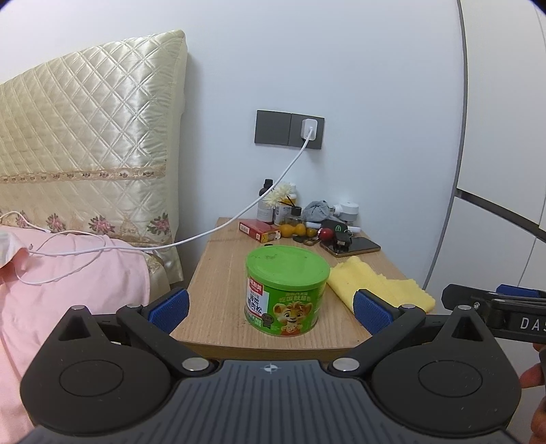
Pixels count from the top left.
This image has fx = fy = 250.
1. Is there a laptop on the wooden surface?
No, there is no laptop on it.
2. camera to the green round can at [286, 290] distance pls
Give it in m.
about 0.26 meters
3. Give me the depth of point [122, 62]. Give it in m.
about 0.40 meters
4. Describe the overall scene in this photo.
A black gripper reaches toward a wooden surface holding a green-topped round container, a yellow cloth and a cluster of small items at the back. A white cable runs from a dark wall outlet across to the left, past a quilted cream-coloured mattress or panel and some pink fabric. Part of a person's hand is visible at the right edge.
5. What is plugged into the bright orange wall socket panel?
The panel is dark, not orange; a white plug is in it.
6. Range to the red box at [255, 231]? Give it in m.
about 0.55 meters
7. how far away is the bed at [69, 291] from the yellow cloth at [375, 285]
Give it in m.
about 0.49 meters
